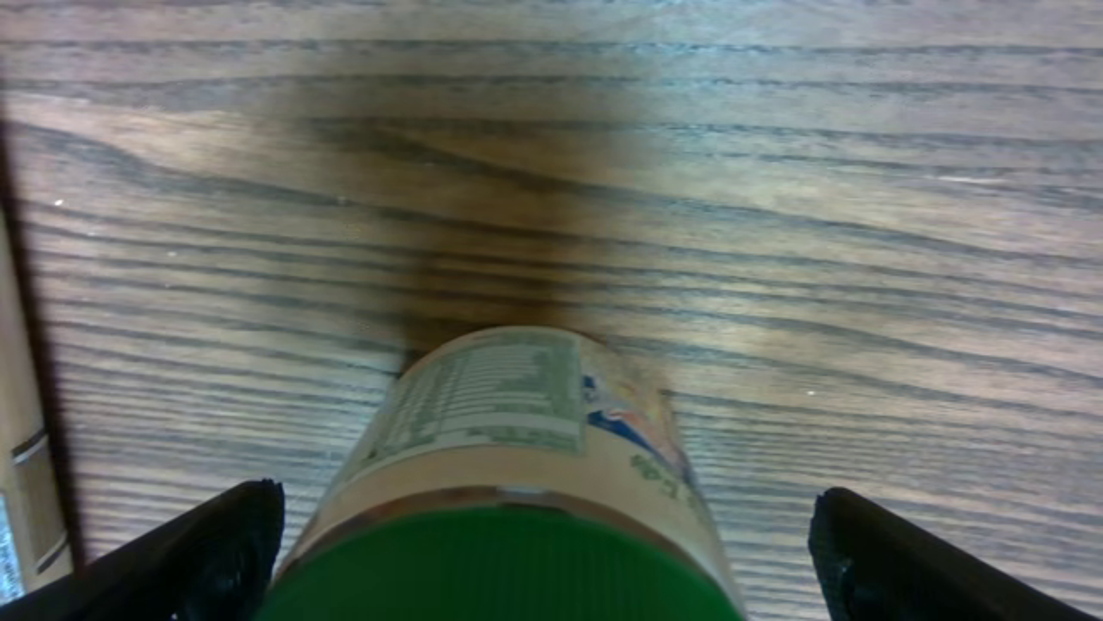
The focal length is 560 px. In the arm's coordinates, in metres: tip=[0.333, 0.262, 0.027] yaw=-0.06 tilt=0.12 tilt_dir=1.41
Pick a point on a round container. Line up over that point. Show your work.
Round container: at (510, 509)
Going straight down, the gripper lands at: (544, 419)
Error right in the image ≈ -0.004 m
Error up in the image ≈ 0.021 m, ignoring height (the point only appears below the landing spot because of the viewpoint)
Image right, in the arm's axes = (cos(yaw), sin(yaw)) = (cos(-0.06), sin(-0.06)) = (0.998, -0.060)
Image up, in the arm's axes = (-sin(yaw), cos(yaw)) = (0.060, 0.998)
Move = error right × image right + error up × image up = -0.004 × (0.998, -0.060) + 0.021 × (0.060, 0.998) = (-0.003, 0.021) m
New position = tip + move = (0.333, 0.262) + (-0.003, 0.021) = (0.330, 0.283) m
Length of the move = √((-0.003)² + 0.021²) = 0.021 m
Lined up before moving (within 0.02 m)? 0.021 ≥ 0.02, so no
